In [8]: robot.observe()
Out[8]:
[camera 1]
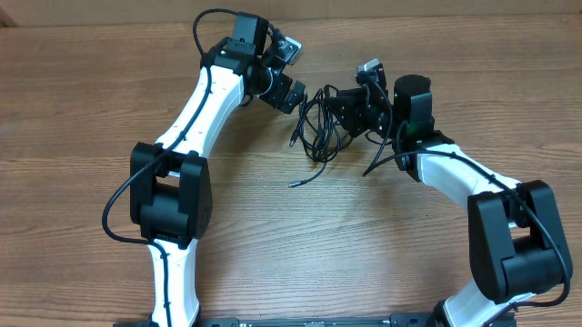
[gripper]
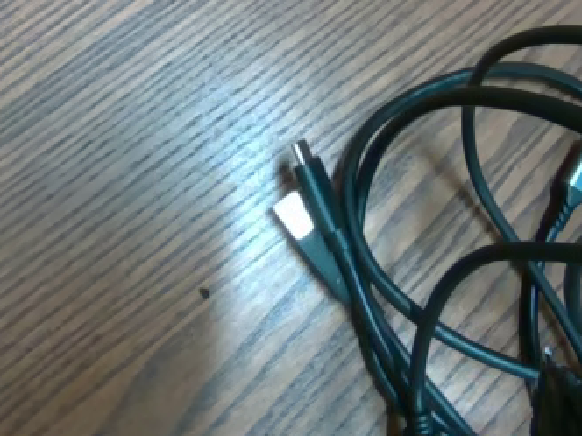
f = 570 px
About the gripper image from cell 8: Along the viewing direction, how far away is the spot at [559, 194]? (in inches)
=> about 8.1 inches
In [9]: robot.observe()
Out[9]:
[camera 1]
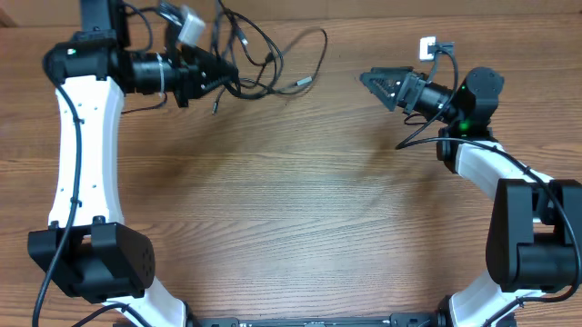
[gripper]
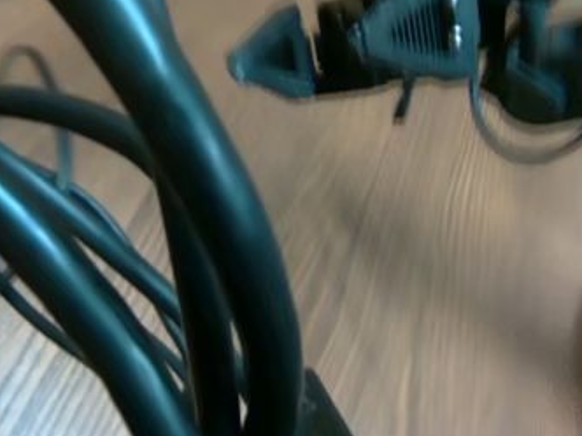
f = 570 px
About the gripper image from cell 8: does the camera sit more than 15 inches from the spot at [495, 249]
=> no
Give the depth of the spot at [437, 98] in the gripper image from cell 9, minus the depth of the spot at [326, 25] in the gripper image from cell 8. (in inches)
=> 24.8 inches
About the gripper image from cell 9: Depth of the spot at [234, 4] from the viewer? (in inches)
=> about 29.9 inches
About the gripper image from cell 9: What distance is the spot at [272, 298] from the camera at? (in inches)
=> about 2.7 inches
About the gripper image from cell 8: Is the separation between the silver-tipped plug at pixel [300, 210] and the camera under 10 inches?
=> yes
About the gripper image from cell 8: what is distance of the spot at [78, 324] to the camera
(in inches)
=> about 7.1 inches
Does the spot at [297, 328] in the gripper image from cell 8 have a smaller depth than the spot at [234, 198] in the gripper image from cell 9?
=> no
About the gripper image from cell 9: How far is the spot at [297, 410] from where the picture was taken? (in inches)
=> about 2.8 inches
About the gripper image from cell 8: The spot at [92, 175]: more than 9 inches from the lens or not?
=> no
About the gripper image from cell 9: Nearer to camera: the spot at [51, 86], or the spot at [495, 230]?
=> the spot at [51, 86]
